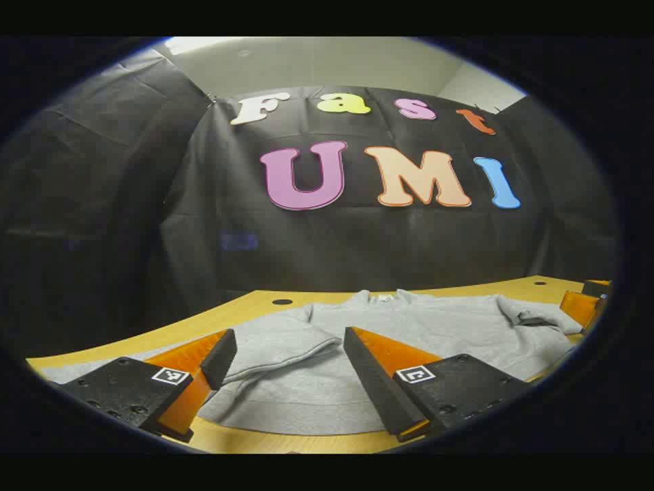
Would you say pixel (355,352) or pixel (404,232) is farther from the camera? pixel (404,232)
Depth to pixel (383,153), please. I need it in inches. 29.3
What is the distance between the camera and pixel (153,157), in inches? 22.0
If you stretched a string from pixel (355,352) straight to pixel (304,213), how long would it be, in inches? 27.5
